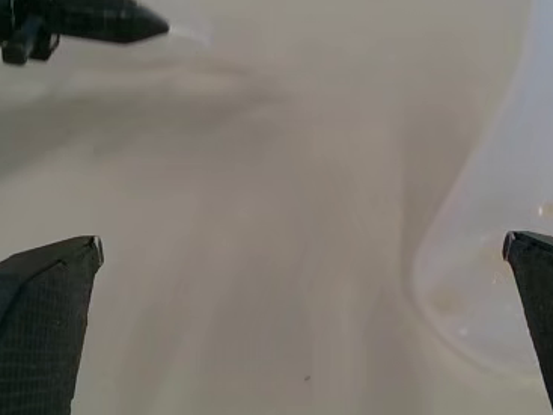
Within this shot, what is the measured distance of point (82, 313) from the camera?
0.305ft

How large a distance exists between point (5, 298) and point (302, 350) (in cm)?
15.5

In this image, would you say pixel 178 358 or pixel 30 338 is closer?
pixel 30 338

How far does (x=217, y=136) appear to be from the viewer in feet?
1.127

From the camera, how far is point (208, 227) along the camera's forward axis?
272 millimetres

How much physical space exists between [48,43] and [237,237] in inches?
7.11

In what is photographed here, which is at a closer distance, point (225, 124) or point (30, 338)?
point (30, 338)

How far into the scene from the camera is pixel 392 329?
0.722ft

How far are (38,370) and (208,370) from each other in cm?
13.9

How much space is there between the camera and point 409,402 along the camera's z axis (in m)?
0.196

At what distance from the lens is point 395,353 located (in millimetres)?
212

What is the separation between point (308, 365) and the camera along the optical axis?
0.684ft

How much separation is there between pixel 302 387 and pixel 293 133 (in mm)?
174

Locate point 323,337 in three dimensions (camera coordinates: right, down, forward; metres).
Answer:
(0.017, 0.048, 0.218)

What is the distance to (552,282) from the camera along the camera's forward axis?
87mm

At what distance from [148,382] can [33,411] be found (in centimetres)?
13.6

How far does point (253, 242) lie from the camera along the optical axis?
0.263 meters

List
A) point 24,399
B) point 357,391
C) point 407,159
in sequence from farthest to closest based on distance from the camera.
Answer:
point 407,159
point 357,391
point 24,399

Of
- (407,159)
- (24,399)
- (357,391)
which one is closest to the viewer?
(24,399)

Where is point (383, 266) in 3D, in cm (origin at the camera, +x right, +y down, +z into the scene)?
(4.4, 2.4, 24.6)

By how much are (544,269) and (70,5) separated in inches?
12.63

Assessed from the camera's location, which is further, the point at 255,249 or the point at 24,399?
the point at 255,249

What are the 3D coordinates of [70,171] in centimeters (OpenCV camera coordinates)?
(-11.1, -1.9, 32.2)
